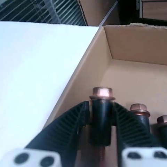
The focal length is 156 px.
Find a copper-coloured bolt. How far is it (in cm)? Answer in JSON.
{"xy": [101, 92], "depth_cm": 12.7}
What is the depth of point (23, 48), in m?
0.259
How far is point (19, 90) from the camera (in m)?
0.201
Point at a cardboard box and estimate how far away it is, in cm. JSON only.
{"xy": [153, 45], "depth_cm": 18.2}
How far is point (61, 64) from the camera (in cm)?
21.6
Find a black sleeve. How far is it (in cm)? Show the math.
Position in the image: (101, 125)
Edges: (99, 146), (102, 99)
Size in the image = √((102 - 99)² + (146 - 99)²) = 47 px
Real size ≈ 3.5 cm
Depth = focal length × real size / size in the image = 156 × 3.5 / 47 = 11.6 cm
